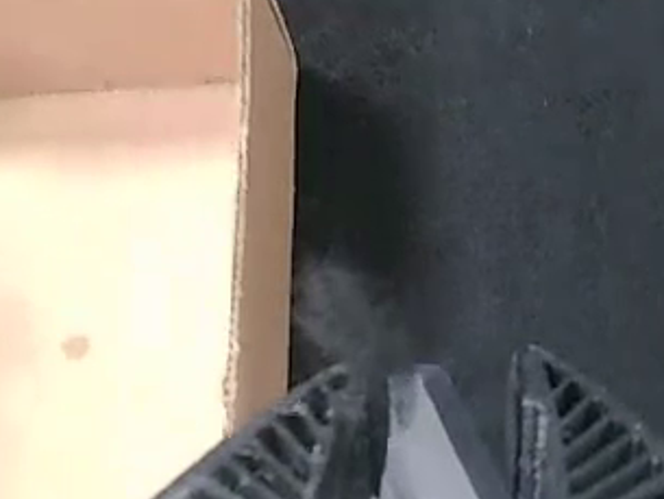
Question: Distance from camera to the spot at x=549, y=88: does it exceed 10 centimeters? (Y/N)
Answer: Y

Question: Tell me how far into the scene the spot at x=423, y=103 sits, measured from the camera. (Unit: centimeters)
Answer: 24.6

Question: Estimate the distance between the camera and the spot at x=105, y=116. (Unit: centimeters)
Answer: 26.3

